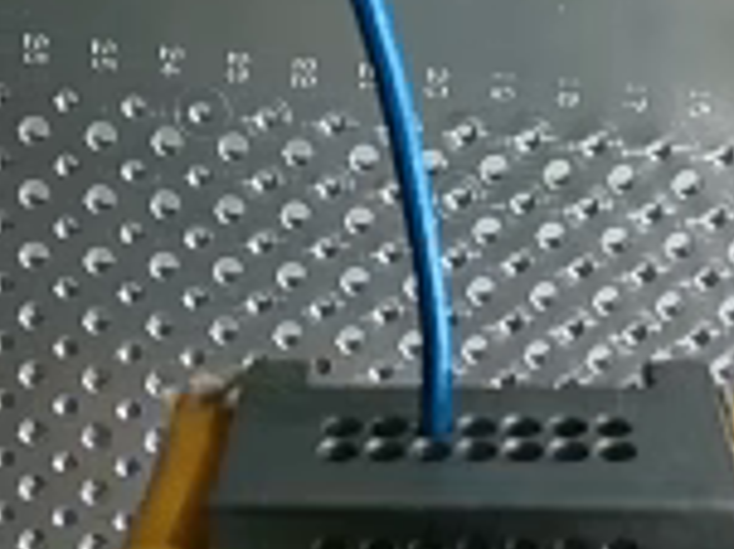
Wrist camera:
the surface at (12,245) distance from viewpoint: 18.1 in
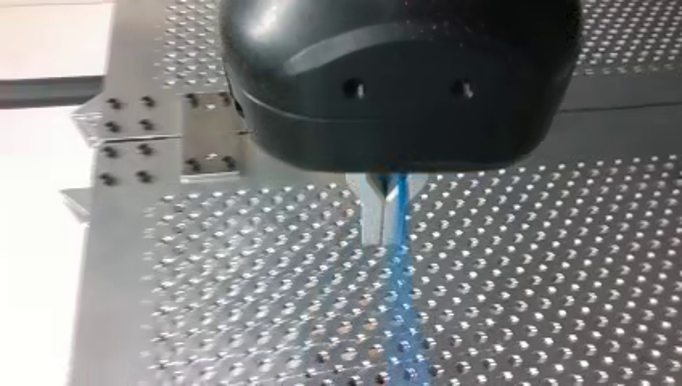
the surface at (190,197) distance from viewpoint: 16.5 in
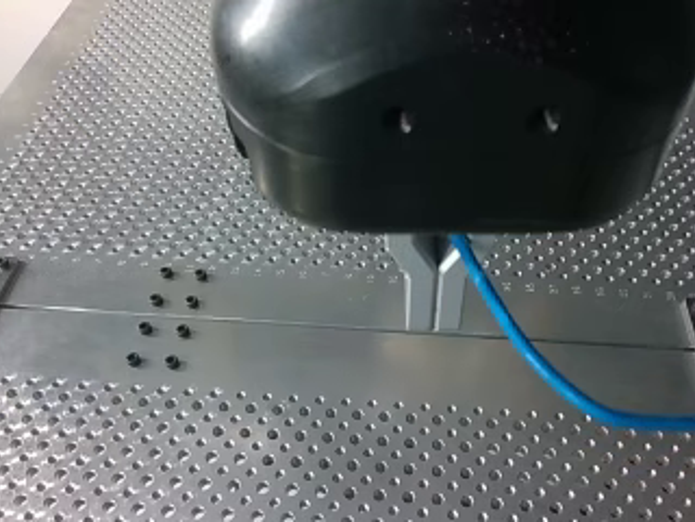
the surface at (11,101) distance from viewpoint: 29.9 in
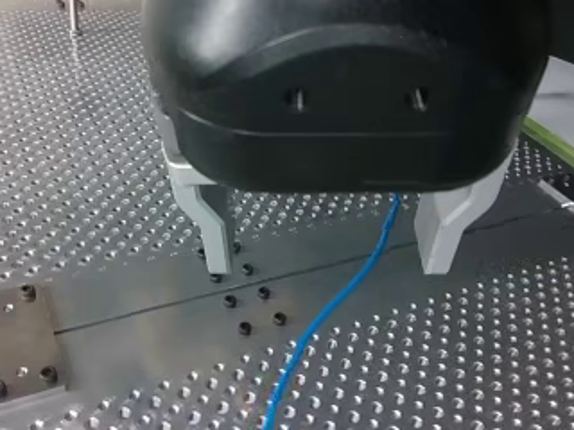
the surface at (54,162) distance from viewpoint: 21.8 in
